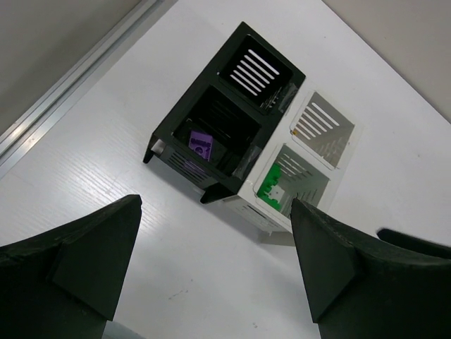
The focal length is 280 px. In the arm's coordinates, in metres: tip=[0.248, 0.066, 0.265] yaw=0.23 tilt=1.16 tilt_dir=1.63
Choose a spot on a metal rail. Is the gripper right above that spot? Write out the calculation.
Metal rail: at (70, 78)
Where the gripper would land: (153, 226)
Offset right in the picture ≈ -0.130 m
Offset up in the picture ≈ 0.204 m
Picture right, in the arm's axes = (cos(yaw), sin(yaw)) = (cos(0.23), sin(0.23)) = (0.974, 0.228)
Picture up, in the arm's axes = (-sin(yaw), cos(yaw)) = (-0.228, 0.974)
Move = offset right · picture right + offset up · picture up = -0.130 · (0.974, 0.228) + 0.204 · (-0.228, 0.974) = (-0.173, 0.169) m
New position = tip + move = (0.248, 0.066) + (-0.173, 0.169) = (0.075, 0.235) m
Length of the move = √((-0.173)² + 0.169²) = 0.242 m
Lined up (within 0.02 m)? 0.242 ≥ 0.02, so no
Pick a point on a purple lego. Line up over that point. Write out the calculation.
Purple lego: at (201, 146)
Where the gripper would land: (153, 226)
Offset right in the picture ≈ 0.052 m
Offset up in the picture ≈ 0.108 m
Picture right, in the arm's axes = (cos(yaw), sin(yaw)) = (cos(0.23), sin(0.23)) = (0.974, 0.228)
Picture up, in the arm's axes = (-sin(yaw), cos(yaw)) = (-0.228, 0.974)
Move = offset right · picture right + offset up · picture up = 0.052 · (0.974, 0.228) + 0.108 · (-0.228, 0.974) = (0.026, 0.117) m
New position = tip + move = (0.248, 0.066) + (0.026, 0.117) = (0.274, 0.183) m
Length of the move = √(0.026² + 0.117²) = 0.120 m
Already lined up (within 0.02 m)? 0.120 ≥ 0.02, so no
